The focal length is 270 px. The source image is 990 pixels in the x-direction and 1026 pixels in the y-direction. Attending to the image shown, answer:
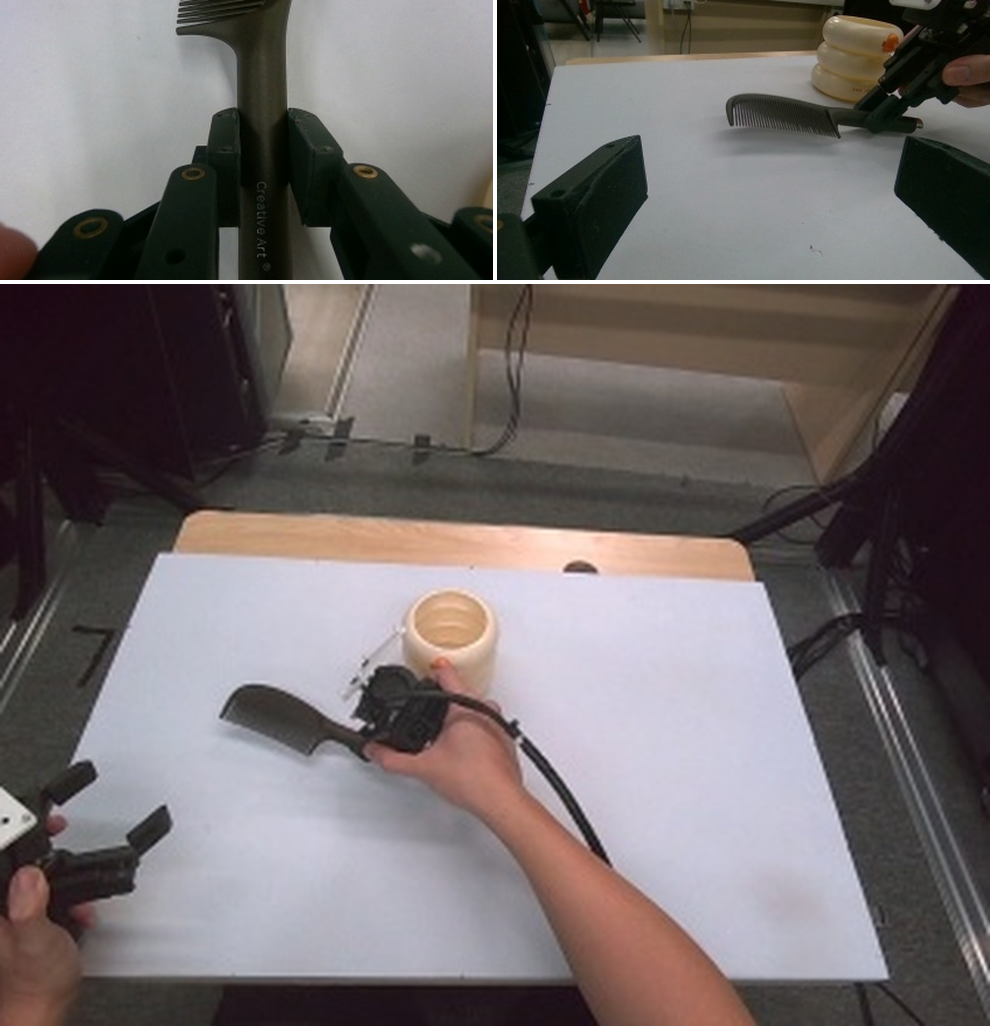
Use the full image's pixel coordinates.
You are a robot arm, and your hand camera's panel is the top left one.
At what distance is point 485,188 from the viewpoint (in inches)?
4.59

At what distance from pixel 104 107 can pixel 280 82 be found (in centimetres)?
8.5

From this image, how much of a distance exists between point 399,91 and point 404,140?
22 mm

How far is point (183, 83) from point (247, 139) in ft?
0.176

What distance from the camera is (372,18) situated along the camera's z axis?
0.440ft

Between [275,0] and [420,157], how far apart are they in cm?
9.1

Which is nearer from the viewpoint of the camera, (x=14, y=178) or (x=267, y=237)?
(x=267, y=237)

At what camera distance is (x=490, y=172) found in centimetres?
11.8

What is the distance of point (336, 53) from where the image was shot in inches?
5.15

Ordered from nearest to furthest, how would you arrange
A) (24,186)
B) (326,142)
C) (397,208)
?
(397,208)
(326,142)
(24,186)

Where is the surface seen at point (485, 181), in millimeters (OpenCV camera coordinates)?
(102, 18, 117)

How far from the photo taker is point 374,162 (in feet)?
0.395

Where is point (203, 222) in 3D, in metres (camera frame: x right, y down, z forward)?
(-0.009, 0.017, 0.056)

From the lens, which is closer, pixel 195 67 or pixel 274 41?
pixel 274 41

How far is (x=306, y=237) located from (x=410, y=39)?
0.106 metres

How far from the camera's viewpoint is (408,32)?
5.20 inches

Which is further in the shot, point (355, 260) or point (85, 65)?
point (85, 65)

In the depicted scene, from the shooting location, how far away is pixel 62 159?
0.124m

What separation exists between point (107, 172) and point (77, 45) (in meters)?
0.067

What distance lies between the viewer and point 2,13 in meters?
0.139

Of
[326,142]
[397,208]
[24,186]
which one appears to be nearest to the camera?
[397,208]

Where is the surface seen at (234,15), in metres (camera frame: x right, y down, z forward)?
(-0.004, -0.044, 0.096)

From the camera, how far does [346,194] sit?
0.225 ft
